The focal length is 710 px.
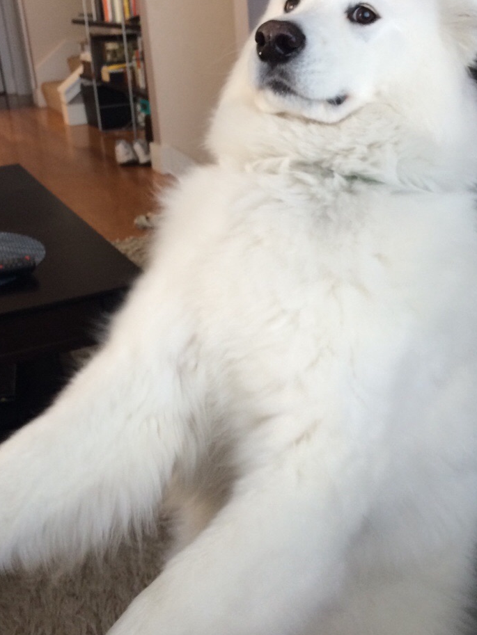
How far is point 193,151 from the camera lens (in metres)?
4.28

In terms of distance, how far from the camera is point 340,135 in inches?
40.0

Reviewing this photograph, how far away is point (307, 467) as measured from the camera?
84cm

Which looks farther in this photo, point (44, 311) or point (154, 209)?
point (154, 209)

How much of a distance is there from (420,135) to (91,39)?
16.9 ft

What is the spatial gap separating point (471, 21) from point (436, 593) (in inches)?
32.6

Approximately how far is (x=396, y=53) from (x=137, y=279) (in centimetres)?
58

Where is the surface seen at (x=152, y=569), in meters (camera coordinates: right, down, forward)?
(-0.17, 0.51, 1.44)

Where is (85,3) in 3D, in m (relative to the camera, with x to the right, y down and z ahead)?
(-1.25, -2.56, 5.78)

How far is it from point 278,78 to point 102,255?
2.24ft

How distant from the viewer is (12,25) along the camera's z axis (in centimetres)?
783

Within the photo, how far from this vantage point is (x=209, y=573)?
0.81m

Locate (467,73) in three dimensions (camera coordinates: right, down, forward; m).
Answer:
(0.36, -0.38, 1.11)

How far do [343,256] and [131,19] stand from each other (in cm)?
448

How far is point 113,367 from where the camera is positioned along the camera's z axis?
3.29 feet

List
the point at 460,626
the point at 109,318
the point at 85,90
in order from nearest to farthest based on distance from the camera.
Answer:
the point at 460,626
the point at 109,318
the point at 85,90

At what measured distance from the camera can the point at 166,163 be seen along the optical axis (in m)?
4.36

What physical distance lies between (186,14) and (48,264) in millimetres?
3014

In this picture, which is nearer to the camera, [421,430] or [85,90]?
[421,430]

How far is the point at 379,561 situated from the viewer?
96 cm

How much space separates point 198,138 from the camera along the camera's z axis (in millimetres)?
4286

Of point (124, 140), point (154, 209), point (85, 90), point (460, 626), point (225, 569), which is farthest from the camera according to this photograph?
point (85, 90)

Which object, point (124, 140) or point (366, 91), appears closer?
point (366, 91)
